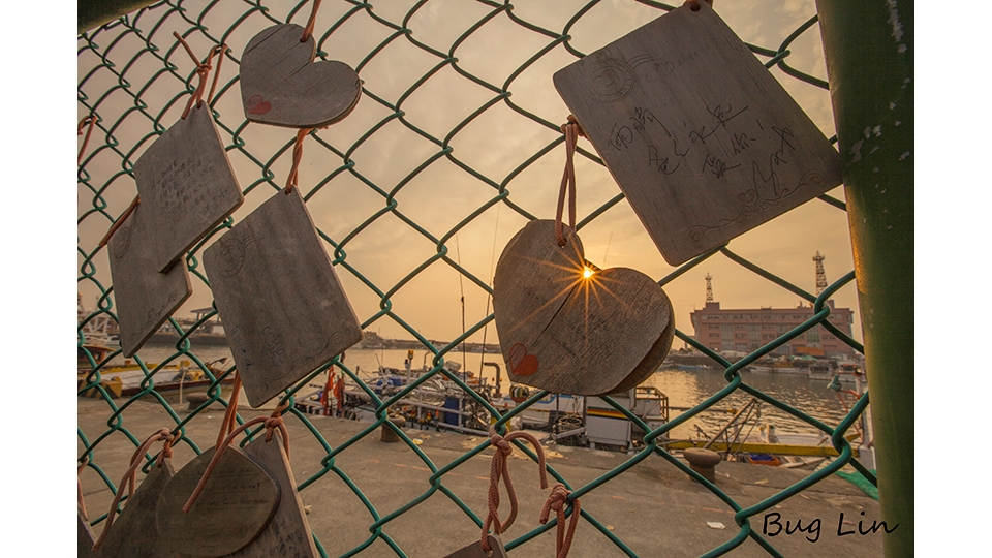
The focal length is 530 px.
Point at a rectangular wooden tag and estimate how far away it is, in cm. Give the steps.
Location: (278, 298)
Endpoints: (266, 203), (290, 384)
Apparent size = √((290 − 266)² + (384 − 203)²) = 183 px
Real size ≈ 12.5 cm
Depth = focal length × real size ÷ apparent size = 530 × 12.5 ÷ 183 = 36.2 cm
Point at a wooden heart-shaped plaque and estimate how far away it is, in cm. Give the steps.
Location: (576, 317)
Endpoints: (497, 268), (656, 367)
Apparent size = √((656 − 497)² + (367 − 268)²) = 187 px
Real size ≈ 10.0 cm
Depth = focal length × real size ÷ apparent size = 530 × 10.0 ÷ 187 = 28.3 cm
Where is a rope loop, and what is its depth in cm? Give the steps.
Location: (567, 178)
Endpoints: (562, 246), (574, 116)
Apparent size = √((574 − 562)² + (246 − 116)²) = 131 px
Real size ≈ 7.6 cm
Depth = focal length × real size ÷ apparent size = 530 × 7.6 ÷ 131 = 30.7 cm
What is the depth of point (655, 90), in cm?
29.2
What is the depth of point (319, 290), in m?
0.347
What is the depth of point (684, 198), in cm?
27.4
